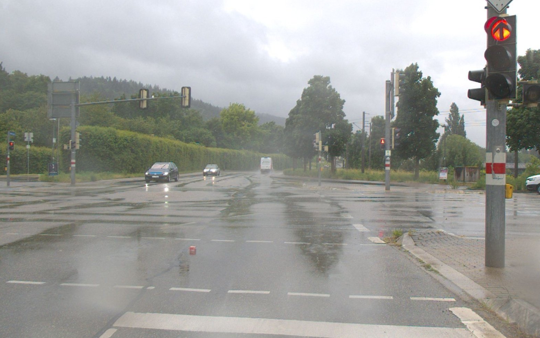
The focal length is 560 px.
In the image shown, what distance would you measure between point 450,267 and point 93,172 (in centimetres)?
4011

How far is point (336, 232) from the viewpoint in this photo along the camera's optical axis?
38.8 ft

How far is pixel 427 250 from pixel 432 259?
86 cm

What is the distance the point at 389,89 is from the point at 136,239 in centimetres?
2390

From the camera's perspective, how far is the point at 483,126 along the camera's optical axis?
26.9ft

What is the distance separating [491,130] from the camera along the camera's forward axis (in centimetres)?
799

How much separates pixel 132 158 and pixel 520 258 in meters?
48.2

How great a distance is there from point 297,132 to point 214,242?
43.9 metres

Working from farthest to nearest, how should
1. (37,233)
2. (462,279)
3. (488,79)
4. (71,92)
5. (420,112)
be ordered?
(420,112) > (71,92) > (37,233) > (488,79) > (462,279)

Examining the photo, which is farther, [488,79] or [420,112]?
[420,112]

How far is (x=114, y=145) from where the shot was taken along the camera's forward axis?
50.4 m

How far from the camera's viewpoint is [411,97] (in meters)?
44.8

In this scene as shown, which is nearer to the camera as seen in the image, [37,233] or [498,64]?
[498,64]

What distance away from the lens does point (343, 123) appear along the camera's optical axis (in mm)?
53461

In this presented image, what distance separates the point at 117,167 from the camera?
51.5 metres

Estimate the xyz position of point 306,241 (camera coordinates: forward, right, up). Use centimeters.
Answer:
(1038, 69, -129)

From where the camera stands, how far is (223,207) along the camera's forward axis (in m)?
18.1

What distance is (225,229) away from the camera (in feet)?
41.0

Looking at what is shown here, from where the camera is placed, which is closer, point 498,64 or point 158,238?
point 498,64

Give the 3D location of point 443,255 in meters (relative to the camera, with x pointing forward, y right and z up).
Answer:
(8.96, 2.81, -1.33)

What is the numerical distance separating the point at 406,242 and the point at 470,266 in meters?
2.28

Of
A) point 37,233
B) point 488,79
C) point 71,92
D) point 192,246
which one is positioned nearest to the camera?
point 488,79

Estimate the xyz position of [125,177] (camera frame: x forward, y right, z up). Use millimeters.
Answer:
(46595, -11910, -649)
